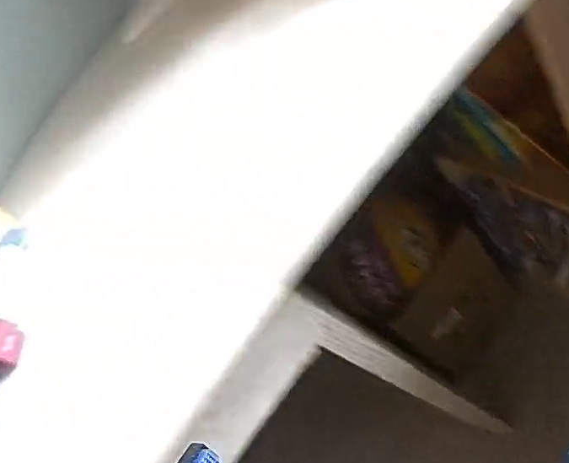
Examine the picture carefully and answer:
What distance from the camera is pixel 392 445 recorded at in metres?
0.94

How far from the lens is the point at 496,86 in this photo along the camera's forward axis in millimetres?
549

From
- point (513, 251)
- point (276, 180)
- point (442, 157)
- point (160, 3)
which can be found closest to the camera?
point (276, 180)

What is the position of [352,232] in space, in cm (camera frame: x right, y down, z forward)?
(9.6, 0.1, 72.8)

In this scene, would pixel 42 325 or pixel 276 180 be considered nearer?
pixel 276 180

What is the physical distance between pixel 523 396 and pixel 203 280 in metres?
0.78

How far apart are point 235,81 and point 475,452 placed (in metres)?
0.79

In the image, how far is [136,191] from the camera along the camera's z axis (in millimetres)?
360

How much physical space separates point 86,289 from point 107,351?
0.233ft

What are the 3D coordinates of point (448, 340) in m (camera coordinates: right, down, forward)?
(0.276, 0.182, 0.828)

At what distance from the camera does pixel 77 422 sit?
27.5 centimetres

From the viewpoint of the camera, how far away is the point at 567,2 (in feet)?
1.06

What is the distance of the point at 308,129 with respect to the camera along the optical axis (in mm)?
262

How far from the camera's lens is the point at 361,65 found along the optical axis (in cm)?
26.3

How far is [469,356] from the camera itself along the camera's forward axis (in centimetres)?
88.9

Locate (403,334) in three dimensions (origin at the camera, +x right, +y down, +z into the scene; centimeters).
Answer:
(17.7, 15.3, 75.0)

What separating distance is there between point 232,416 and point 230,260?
0.20m

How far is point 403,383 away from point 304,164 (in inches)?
14.89

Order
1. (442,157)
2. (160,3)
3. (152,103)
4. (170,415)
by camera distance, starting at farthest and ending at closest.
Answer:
(442,157)
(160,3)
(152,103)
(170,415)

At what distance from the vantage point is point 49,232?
1.494ft

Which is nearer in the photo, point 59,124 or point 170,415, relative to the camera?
point 170,415

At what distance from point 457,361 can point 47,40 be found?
35.15 inches

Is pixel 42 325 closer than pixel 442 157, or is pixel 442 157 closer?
pixel 42 325
